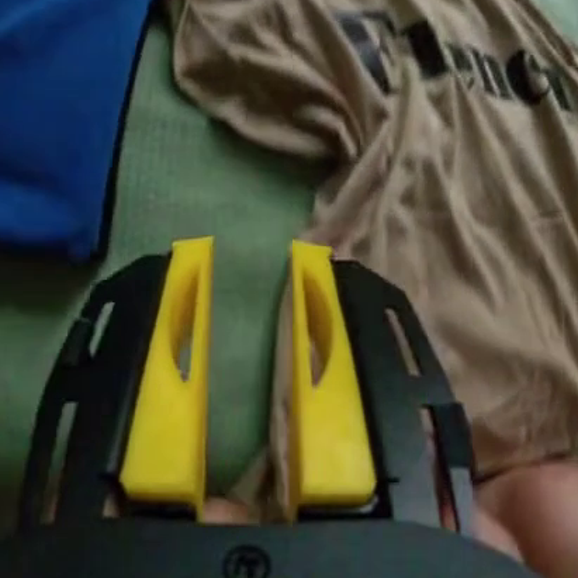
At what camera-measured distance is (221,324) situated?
292 mm

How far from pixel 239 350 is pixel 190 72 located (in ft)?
0.737

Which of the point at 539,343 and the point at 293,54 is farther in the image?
the point at 539,343

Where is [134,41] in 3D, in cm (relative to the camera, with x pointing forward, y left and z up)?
(24.4, 11.3, 18.4)

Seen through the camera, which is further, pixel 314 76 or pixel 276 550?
pixel 314 76

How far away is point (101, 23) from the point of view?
0.232 meters

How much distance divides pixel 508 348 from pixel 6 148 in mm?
460

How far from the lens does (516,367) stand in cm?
36.0

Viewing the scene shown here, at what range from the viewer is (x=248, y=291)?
0.302 meters

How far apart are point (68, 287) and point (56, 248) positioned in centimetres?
4.3

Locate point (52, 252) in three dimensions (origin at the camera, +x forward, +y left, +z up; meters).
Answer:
(0.218, 0.147, 0.022)

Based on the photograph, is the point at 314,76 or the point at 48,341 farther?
the point at 314,76

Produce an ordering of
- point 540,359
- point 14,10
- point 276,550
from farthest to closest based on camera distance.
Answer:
point 540,359 > point 14,10 > point 276,550

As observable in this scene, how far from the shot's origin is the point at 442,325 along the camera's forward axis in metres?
0.351

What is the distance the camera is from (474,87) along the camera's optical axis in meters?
0.417

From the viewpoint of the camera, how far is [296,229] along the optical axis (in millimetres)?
319

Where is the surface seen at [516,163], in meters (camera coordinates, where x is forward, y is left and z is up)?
(0.427, -0.282, 0.149)

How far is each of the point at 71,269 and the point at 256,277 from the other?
0.139 metres

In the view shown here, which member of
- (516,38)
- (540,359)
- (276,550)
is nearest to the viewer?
(276,550)

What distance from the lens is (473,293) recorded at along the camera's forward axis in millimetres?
368

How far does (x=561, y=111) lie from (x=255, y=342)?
546mm

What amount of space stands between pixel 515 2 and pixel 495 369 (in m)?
0.585

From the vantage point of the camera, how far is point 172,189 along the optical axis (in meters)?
0.283
